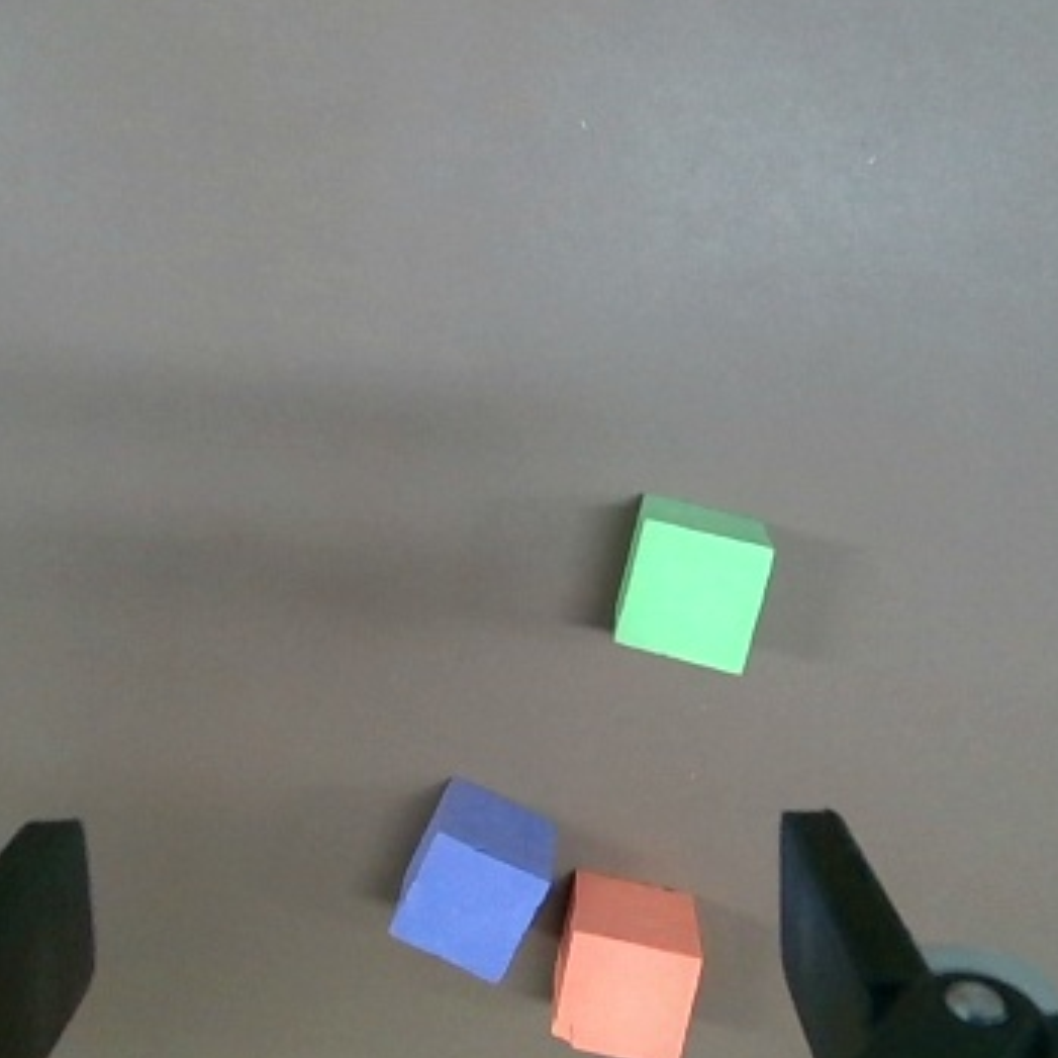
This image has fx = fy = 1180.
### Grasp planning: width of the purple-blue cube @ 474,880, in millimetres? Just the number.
67

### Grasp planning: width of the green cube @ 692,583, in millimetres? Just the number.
65

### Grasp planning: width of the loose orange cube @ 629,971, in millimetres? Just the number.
67

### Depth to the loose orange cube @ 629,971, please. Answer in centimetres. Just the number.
55

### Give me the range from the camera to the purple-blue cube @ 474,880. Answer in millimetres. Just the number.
545

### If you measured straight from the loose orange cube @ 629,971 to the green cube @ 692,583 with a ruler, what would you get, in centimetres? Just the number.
19

